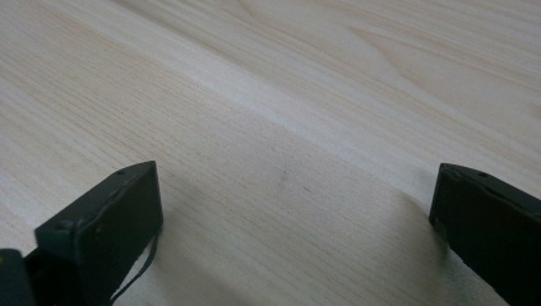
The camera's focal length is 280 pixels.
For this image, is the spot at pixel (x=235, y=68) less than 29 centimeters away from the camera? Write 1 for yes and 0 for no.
1

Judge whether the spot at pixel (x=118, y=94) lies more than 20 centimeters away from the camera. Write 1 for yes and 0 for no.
0

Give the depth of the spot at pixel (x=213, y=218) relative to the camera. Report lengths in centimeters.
Its depth is about 10.1 centimeters.

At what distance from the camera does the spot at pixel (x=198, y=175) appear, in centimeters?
The depth is 10.8 centimeters.

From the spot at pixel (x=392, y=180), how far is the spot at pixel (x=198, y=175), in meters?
Roughly 0.076 meters.

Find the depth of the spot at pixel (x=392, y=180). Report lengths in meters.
It's 0.108 meters away.

